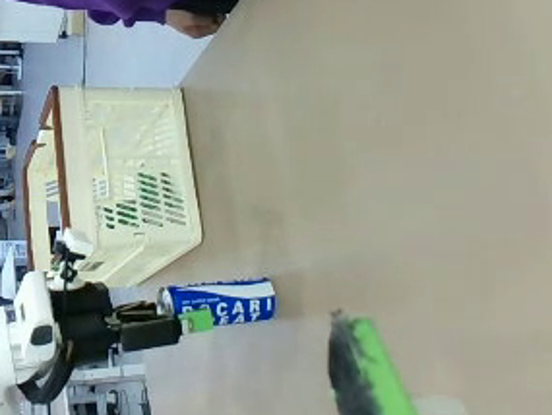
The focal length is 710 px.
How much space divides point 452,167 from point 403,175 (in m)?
0.056

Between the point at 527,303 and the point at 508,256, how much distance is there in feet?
0.112

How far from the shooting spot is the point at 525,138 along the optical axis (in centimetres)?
44.0

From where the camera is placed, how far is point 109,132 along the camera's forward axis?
2.688 feet

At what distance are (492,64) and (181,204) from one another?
469mm

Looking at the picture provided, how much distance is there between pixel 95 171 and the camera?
798 millimetres

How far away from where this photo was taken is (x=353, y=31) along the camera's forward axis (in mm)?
600

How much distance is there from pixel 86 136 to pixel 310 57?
29.7 centimetres

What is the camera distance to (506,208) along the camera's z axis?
0.457m

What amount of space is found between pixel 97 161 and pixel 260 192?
19.6 cm

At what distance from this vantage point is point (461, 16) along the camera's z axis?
1.590 feet

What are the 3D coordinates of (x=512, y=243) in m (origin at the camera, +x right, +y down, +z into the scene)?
(0.157, 0.025, 0.453)

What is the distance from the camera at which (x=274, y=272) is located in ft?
2.439

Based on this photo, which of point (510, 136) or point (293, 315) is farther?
point (293, 315)

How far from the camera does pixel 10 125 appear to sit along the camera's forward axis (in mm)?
4663

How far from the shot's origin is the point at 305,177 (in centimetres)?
68.1

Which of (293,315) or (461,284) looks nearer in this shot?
(461,284)

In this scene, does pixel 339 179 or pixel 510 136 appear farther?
pixel 339 179

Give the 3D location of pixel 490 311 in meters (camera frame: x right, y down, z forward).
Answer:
(0.149, 0.071, 0.470)

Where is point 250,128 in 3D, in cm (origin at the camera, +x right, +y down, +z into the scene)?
(-2.7, -8.7, 78.3)

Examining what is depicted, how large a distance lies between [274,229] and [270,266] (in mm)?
40
